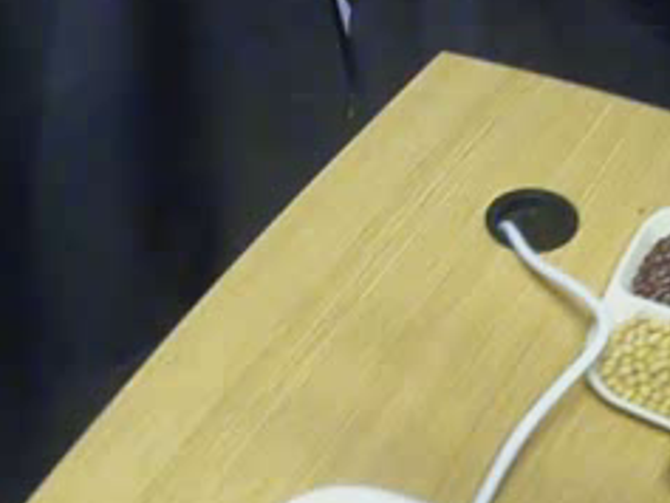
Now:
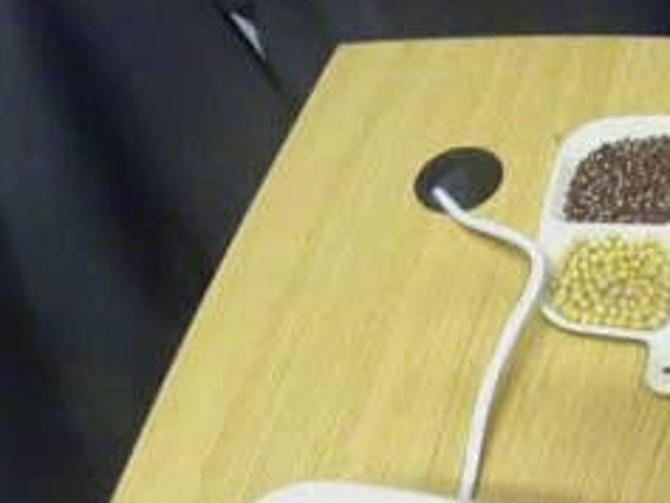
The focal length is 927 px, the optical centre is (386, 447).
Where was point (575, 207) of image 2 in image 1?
[643, 283]
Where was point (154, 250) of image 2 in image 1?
[166, 190]
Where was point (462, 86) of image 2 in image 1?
[557, 129]
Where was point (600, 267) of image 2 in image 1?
[655, 349]
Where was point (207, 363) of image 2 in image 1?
[222, 330]
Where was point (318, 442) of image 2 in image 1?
[319, 439]
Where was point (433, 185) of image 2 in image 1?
[506, 217]
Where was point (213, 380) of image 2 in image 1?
[223, 349]
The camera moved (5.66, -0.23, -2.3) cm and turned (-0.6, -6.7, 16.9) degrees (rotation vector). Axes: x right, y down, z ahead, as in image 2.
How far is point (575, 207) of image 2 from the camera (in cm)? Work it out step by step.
Same point in image 1: (643, 283)
Lens distortion: too large to triangulate
Estimated depth ≈ 49.2 cm
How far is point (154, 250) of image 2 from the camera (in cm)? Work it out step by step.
Same point in image 1: (166, 190)
Lens distortion: too large to triangulate
Estimated depth ≈ 95.1 cm
